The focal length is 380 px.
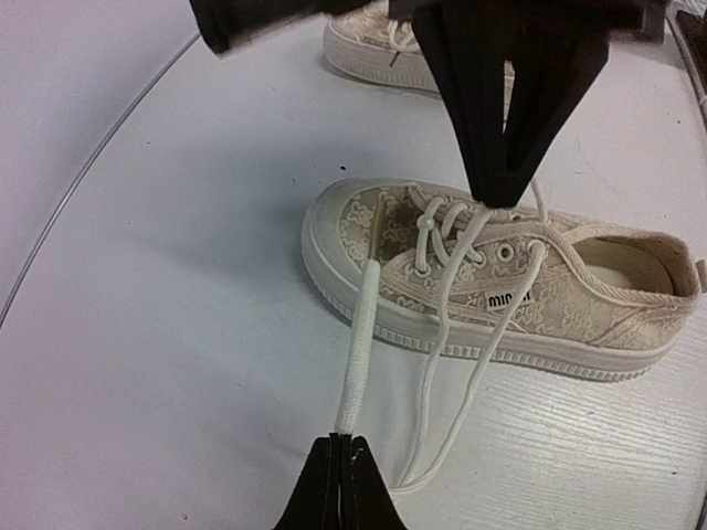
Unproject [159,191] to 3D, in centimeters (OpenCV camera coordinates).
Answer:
(-19.1, -6.9, 35.4)

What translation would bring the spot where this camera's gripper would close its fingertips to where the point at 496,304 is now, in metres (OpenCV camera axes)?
(0.075, -0.029, 0.081)

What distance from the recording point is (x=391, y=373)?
0.738 feet

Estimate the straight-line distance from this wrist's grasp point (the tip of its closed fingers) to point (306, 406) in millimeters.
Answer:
143

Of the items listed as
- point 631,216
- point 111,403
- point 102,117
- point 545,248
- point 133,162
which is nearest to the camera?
point 545,248

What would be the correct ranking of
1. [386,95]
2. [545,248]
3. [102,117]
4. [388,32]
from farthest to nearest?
1. [102,117]
2. [386,95]
3. [388,32]
4. [545,248]

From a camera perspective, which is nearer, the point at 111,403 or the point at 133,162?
the point at 111,403

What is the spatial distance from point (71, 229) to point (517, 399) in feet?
1.60

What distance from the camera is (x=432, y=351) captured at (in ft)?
0.71

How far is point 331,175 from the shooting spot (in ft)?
1.01

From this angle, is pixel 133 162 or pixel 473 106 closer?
pixel 473 106

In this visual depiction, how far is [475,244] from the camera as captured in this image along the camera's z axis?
18.3cm

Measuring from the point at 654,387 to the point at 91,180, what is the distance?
60.7 cm

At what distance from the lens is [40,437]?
25.9 cm

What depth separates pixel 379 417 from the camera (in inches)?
8.44

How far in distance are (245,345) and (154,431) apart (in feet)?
0.34

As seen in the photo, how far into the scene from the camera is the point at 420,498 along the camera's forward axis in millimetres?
186

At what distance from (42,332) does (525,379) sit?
1.496 ft

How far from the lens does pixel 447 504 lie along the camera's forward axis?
181 mm

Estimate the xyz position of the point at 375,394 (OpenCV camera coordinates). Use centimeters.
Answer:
(1.9, 8.4, 22.1)

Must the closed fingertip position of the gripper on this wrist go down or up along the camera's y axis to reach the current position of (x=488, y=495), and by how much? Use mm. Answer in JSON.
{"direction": "down", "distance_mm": 86}

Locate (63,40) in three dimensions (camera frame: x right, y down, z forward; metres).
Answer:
(-0.386, -0.300, 0.356)

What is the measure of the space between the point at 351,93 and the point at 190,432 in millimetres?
332

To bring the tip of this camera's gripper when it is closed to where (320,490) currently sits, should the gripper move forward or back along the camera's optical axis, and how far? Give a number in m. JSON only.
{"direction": "back", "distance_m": 0.028}

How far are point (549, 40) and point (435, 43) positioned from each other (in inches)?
1.60

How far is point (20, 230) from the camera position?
387 mm

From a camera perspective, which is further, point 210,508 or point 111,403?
point 111,403
